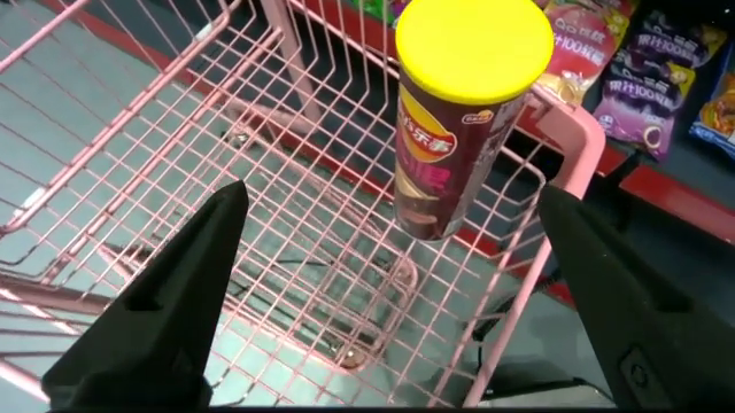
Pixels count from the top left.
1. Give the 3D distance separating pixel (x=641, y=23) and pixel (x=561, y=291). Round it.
60 cm
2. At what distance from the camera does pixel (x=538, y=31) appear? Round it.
16 cm
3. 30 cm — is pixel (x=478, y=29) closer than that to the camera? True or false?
true
